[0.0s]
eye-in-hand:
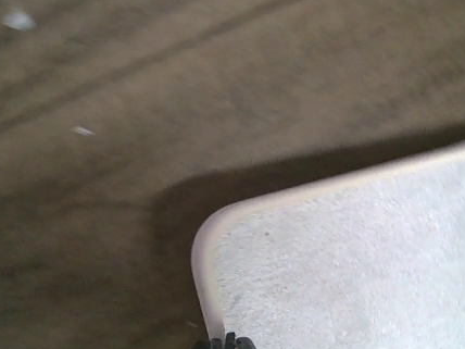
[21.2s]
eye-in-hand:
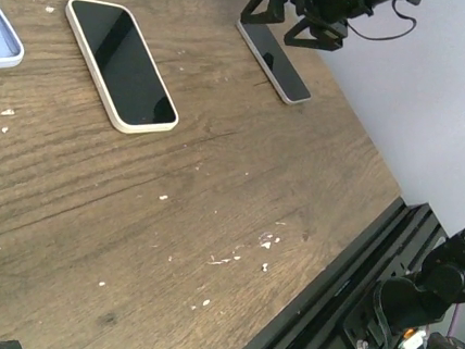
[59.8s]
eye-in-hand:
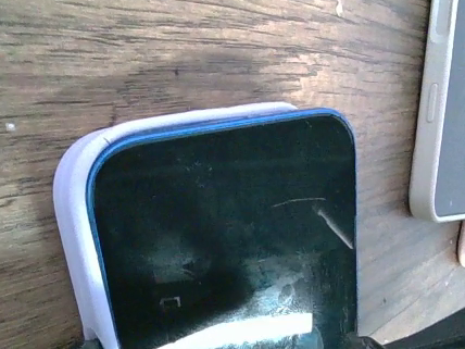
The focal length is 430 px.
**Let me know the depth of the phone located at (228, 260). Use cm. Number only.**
9.6

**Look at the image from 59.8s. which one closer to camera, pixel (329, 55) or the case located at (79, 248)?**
case located at (79, 248)

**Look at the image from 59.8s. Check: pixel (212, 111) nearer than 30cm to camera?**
yep

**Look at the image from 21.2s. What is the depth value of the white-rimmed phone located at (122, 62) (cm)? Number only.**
43.1

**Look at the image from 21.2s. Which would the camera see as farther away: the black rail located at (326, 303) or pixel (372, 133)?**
pixel (372, 133)

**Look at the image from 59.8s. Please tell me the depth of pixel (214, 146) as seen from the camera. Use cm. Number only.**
9.0

